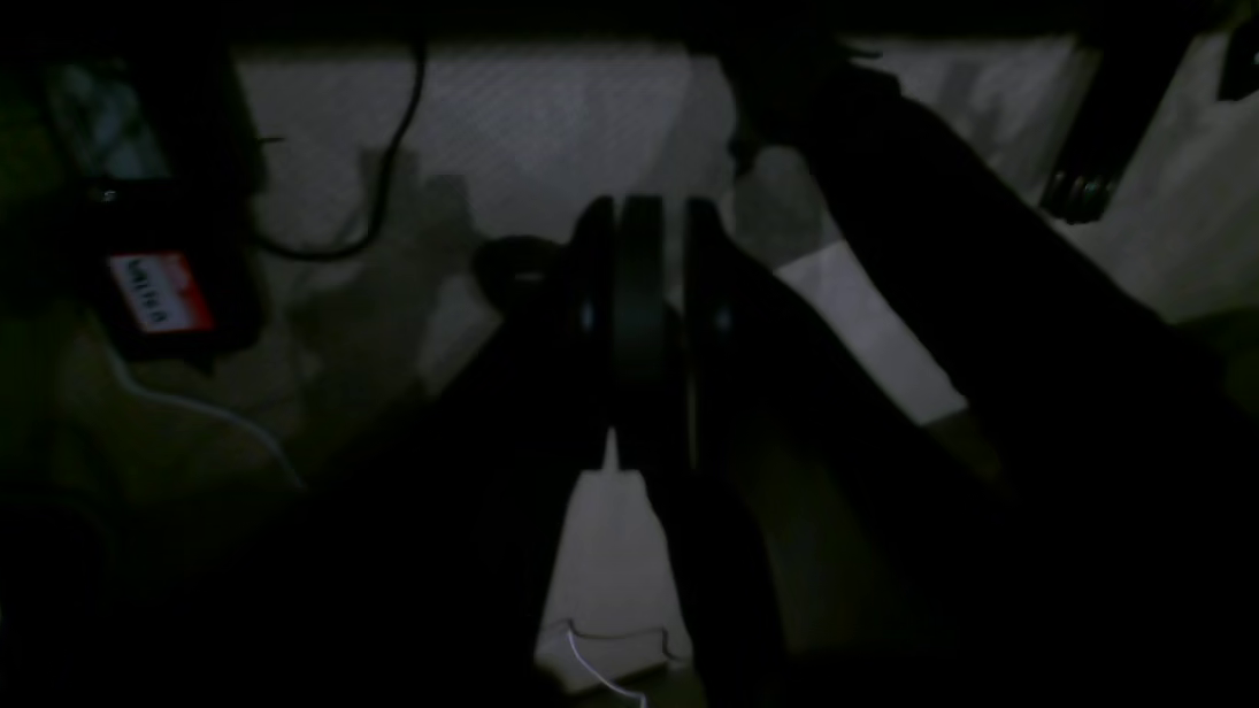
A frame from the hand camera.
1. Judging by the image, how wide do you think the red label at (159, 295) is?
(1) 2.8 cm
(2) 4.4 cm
2
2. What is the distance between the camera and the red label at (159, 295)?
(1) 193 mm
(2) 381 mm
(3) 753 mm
2
